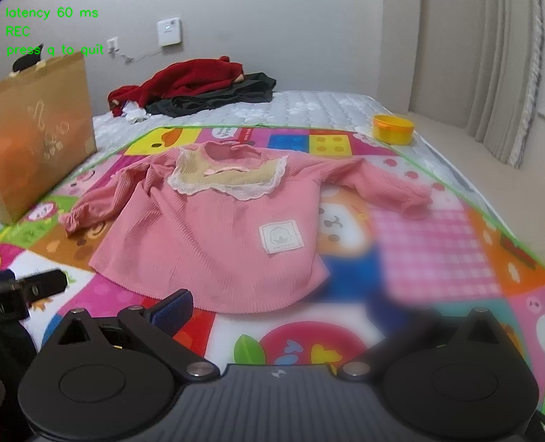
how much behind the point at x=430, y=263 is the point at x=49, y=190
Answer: The point at x=49, y=190 sits 20.7 cm further back.
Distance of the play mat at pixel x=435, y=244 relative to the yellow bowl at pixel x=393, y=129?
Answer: I'd say 41.1 cm.
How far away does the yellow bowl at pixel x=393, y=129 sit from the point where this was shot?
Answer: That's 63.9 cm.
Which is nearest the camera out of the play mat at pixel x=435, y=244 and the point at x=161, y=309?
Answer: Should be the point at x=161, y=309.
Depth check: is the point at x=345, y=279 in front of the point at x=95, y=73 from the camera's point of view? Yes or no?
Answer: Yes.
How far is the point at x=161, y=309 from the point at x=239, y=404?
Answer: 6.3 cm
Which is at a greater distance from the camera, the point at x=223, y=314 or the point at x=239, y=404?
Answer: The point at x=223, y=314 sits farther back.
